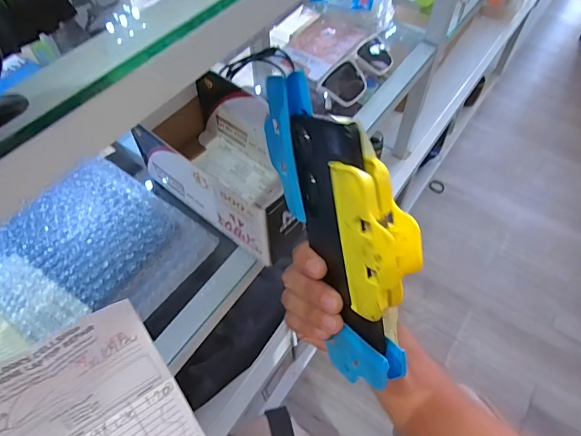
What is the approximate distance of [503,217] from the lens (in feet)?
3.471

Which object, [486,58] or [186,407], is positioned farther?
[486,58]

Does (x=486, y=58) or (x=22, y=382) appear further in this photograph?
(x=486, y=58)

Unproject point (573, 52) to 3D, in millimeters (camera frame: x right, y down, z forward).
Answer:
(988, -575, 1358)

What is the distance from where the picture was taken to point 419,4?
0.602 m

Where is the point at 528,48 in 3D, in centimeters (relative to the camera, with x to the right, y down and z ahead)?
(83.3, -59.1, 137.1)

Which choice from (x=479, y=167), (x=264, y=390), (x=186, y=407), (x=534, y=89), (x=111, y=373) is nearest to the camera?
(x=111, y=373)

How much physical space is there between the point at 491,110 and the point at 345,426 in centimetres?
102.9

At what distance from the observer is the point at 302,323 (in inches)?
12.28

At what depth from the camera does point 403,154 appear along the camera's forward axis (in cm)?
77.8

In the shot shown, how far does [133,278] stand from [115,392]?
0.135 metres

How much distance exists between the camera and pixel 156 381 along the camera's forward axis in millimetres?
274

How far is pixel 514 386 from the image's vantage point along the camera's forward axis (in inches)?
32.77

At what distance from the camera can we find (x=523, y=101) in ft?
4.192

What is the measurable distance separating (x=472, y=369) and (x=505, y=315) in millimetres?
154

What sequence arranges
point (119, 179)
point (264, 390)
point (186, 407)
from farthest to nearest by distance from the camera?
point (264, 390) → point (119, 179) → point (186, 407)

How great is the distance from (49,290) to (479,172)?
108.6 centimetres

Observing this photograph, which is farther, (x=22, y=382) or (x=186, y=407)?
(x=186, y=407)

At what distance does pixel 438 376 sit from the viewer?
364mm

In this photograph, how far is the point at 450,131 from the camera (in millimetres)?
1130

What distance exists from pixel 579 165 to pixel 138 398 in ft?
4.253

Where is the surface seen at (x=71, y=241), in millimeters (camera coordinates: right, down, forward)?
(-205, 22, 402)

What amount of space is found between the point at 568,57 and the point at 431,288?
1037mm
